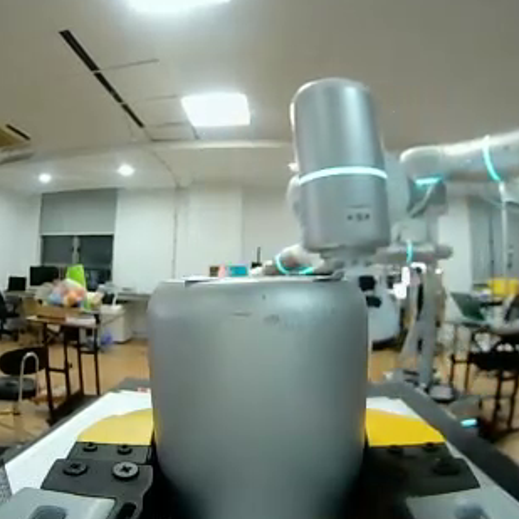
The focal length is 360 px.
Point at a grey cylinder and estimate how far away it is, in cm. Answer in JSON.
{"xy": [335, 121], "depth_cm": 34.2}
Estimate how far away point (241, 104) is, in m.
3.096
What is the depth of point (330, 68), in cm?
247.6
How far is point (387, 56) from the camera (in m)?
2.246
